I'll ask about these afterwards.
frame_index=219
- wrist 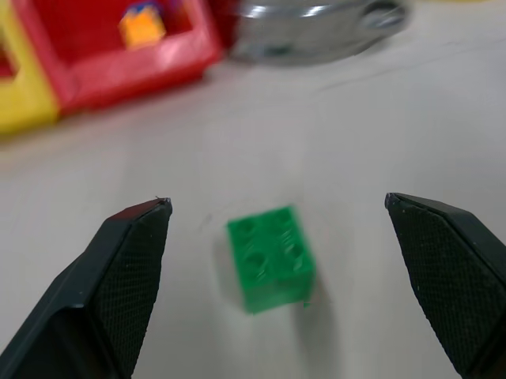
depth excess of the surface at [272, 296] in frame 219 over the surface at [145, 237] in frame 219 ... 0.067 m
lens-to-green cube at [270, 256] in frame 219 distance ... 0.140 m
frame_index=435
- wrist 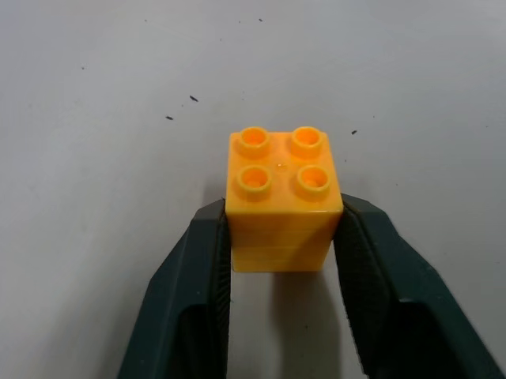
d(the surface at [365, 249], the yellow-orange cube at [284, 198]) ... 0.026 m
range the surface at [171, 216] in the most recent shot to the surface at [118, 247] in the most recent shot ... 0.021 m
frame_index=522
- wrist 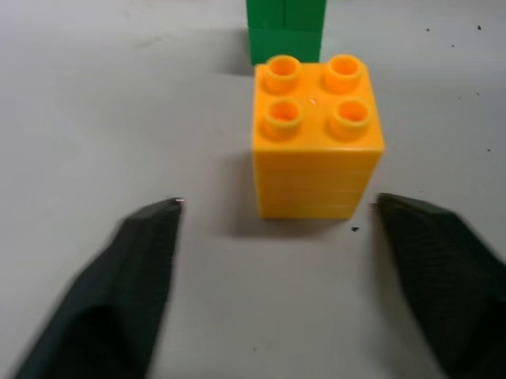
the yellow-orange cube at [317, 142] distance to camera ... 0.079 m
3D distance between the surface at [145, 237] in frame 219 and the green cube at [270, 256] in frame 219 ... 0.074 m
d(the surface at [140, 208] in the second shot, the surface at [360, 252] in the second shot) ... 0.085 m
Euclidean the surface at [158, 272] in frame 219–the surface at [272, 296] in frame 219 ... 0.072 m
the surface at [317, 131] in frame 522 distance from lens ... 0.081 m
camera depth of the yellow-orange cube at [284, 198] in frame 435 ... 0.085 m
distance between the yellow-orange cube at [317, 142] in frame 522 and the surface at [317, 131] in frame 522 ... 0.004 m
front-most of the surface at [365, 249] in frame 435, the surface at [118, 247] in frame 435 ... The surface at [365, 249] in frame 435
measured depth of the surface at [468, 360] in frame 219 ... 0.065 m
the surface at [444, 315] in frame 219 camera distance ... 0.073 m
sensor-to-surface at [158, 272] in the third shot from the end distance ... 0.088 m
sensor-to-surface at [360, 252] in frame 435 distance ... 0.072 m
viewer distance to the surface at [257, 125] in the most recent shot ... 0.083 m
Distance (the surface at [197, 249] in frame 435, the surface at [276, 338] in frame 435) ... 0.045 m
